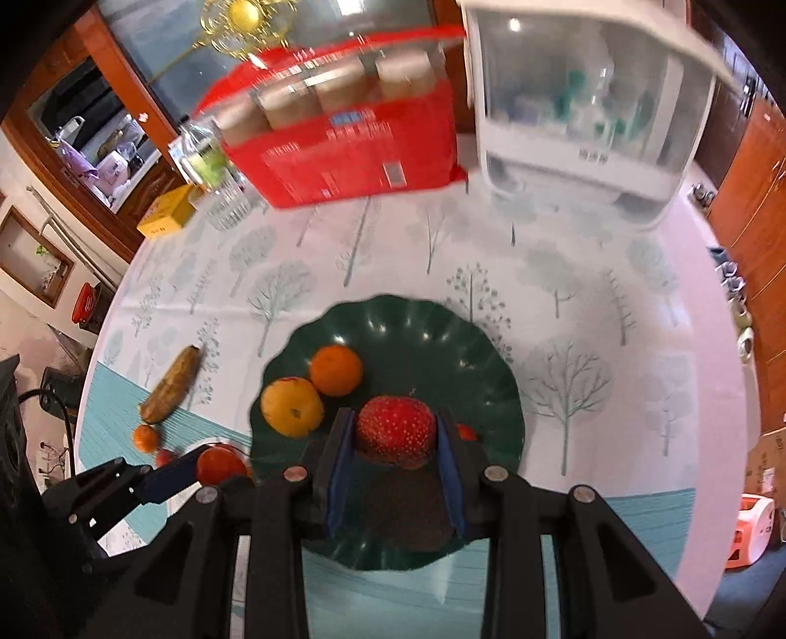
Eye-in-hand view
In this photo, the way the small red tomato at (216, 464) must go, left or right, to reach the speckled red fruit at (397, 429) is right.
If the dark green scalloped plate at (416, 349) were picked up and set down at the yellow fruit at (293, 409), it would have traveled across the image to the left.
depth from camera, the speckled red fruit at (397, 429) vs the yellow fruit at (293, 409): closer
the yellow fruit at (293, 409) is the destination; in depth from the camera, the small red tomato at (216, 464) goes farther
